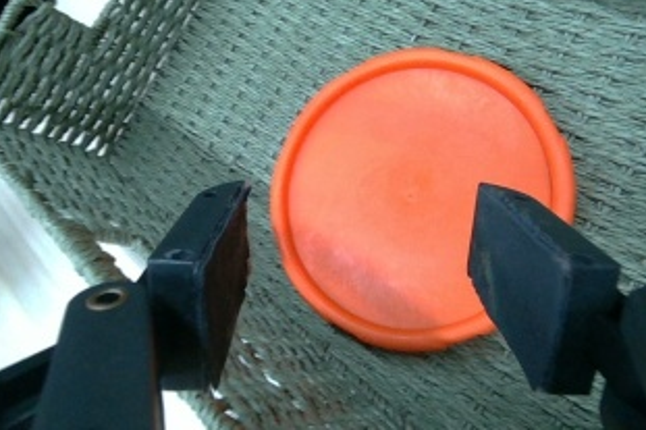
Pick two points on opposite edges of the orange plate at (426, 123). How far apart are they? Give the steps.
Physical size ~ 14.7 cm
Edges: (327, 319), (504, 70)
Apparent size = sqrt((504 - 327)**2 + (319 - 70)**2) = 305 px
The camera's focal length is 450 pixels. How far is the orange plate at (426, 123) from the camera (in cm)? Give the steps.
Depth = focal length * physical size / apparent size = 450 * 14.7 / 305 = 21.7 cm
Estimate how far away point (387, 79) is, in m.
0.244
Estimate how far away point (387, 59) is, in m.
0.242
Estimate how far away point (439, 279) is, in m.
0.211
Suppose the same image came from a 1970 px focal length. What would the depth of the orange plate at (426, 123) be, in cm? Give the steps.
Depth = focal length * physical size / apparent size = 1970 * 14.7 / 305 = 94.9 cm
